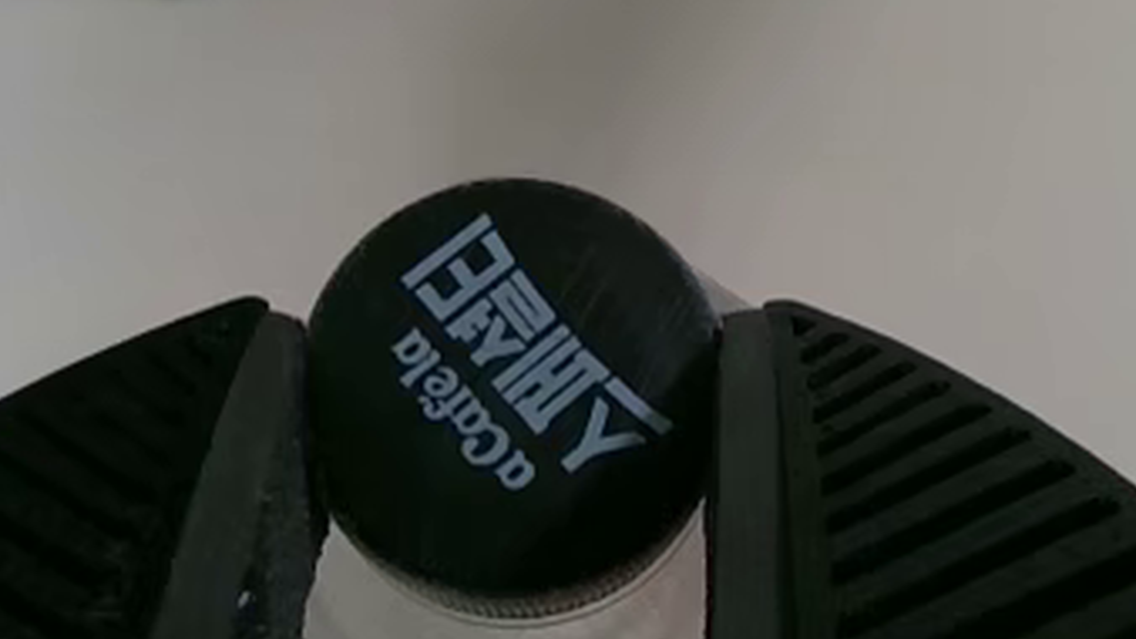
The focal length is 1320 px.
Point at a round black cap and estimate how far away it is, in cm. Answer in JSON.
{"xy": [512, 344], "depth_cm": 12.0}
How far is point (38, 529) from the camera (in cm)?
9.2
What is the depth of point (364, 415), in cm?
12.1
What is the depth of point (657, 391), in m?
0.120
